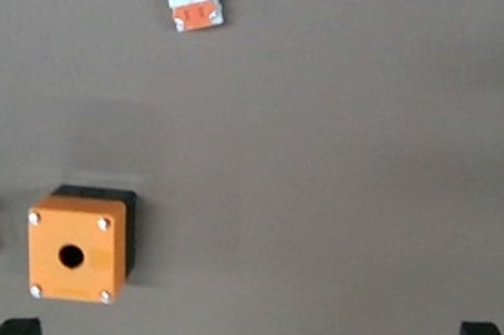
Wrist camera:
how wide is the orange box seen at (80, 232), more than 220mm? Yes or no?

No.

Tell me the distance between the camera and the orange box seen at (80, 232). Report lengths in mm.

570mm.

